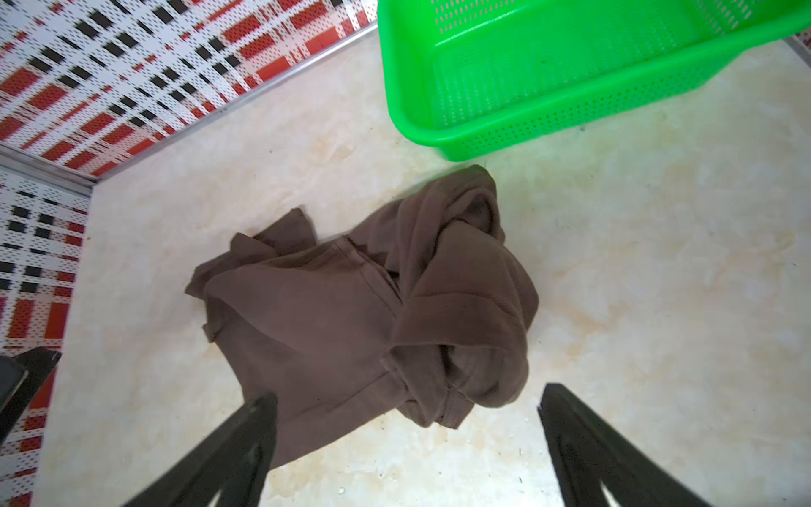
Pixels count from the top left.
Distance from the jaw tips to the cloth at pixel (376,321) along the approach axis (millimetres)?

135

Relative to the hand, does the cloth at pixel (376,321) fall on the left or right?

left

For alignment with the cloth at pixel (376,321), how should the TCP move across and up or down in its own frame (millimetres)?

28 to the left, then 76 down

